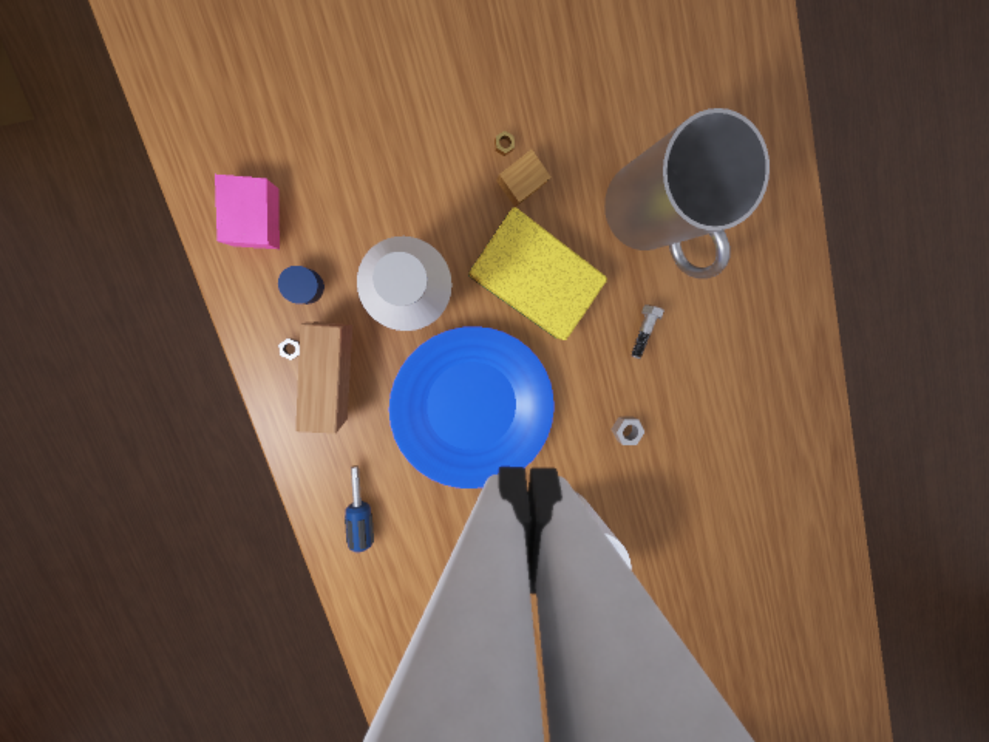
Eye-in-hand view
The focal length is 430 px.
[request] Does the TCP fall short of the plate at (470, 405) after 20 cm along its heading? Answer yes or no.
[reply] yes
[request] Does the TCP fall short of the cylinder after 47 cm along its heading? Answer yes or no.
[reply] no
[request] Does the TCP fall short of the block at (323, 376) after 60 cm along its heading? Answer yes or no.
[reply] no
[request] Does the TCP fall short of the mug at (700, 186) after 10 cm along its heading? Answer yes or no.
[reply] yes
[request] Does the TCP fall short of the surface at (402, 0) after 20 cm along its heading? Answer yes or no.
[reply] yes
[request] Does the TCP fall short of the bottle after 10 cm along its heading? Answer yes or no.
[reply] yes
[request] Does the nut at (283, 348) lie left or right of the jaws? Answer in a sentence.
[reply] To center on the nut at (283, 348), the arm must translate left.
